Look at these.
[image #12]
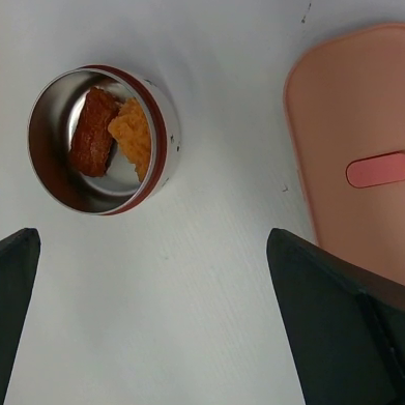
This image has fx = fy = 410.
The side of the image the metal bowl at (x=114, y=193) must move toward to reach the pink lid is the right.
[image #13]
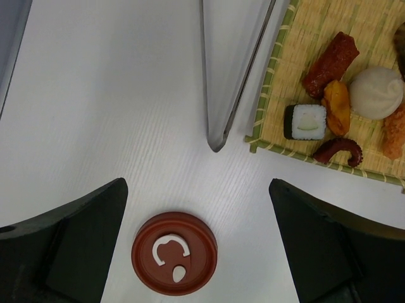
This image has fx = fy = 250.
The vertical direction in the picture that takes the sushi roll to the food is up.
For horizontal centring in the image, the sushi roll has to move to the left.
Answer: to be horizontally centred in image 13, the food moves left.
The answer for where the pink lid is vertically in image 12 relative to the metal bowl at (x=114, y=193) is up.
